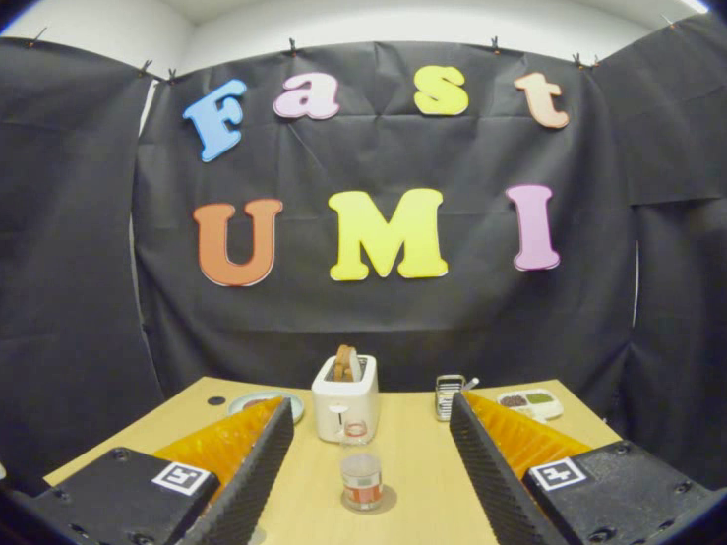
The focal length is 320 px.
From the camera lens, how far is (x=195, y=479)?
0.062m

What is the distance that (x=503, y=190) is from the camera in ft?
2.955

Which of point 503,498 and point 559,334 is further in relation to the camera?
point 559,334

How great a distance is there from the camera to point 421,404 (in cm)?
74.1

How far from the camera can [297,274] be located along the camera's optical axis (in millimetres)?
958

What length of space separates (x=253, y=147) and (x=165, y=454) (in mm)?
1087

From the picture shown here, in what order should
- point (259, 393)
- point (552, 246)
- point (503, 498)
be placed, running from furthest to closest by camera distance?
point (552, 246), point (259, 393), point (503, 498)

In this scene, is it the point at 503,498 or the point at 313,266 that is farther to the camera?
the point at 313,266

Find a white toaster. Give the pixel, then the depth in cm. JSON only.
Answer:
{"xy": [345, 401], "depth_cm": 56.8}

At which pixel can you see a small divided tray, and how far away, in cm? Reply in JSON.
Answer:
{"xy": [534, 403], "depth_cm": 66.3}

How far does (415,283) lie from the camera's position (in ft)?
3.044

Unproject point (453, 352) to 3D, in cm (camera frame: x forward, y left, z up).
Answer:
(92.4, -27.0, -27.8)

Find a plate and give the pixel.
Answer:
[246,399]

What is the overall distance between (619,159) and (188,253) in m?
1.611

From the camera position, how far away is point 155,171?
985 millimetres

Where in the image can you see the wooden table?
(418,539)

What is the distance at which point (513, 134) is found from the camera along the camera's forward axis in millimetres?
884

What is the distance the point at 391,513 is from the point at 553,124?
1.307 m

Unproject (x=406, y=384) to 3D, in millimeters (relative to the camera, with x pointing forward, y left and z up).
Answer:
(935, -132, -395)

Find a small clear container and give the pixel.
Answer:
(361, 478)

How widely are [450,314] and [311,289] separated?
42.0 centimetres

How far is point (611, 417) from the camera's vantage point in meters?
0.880
